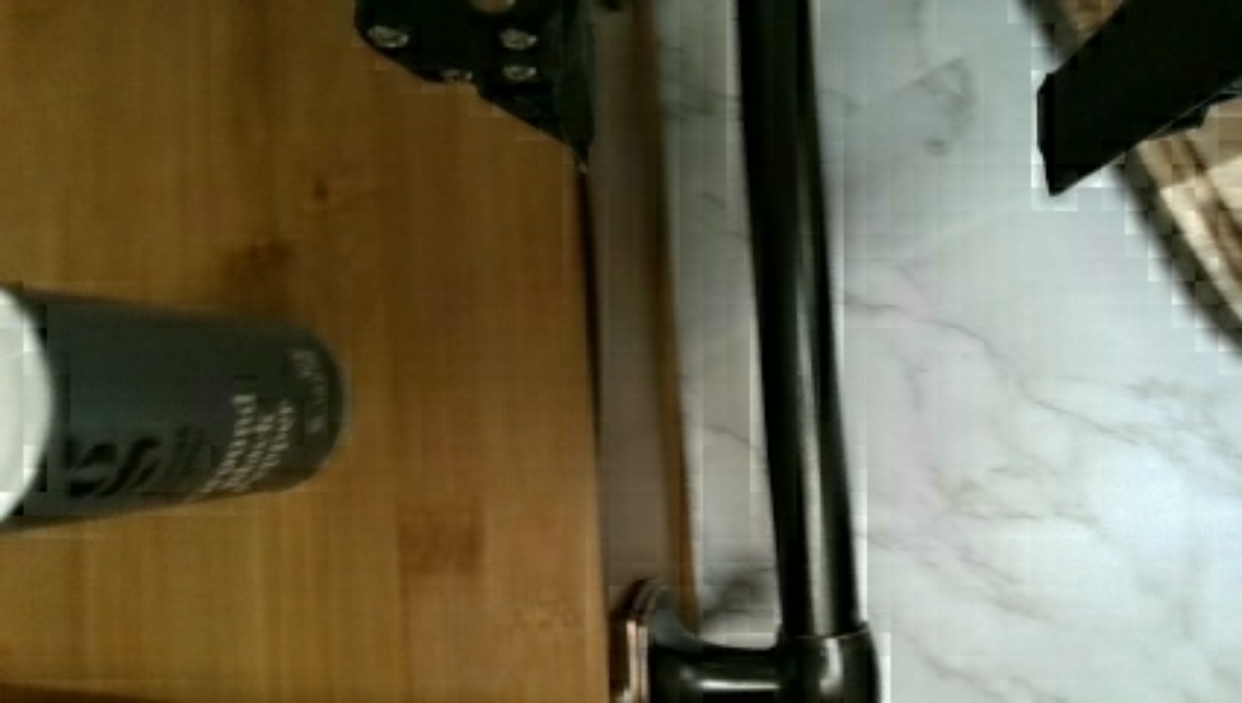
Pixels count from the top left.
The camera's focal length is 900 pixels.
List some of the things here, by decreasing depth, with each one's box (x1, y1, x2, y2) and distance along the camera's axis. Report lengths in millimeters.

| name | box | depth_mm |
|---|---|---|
| black metal handle | [621, 0, 879, 703] | 232 |
| dark gray canister | [0, 287, 346, 530] | 151 |

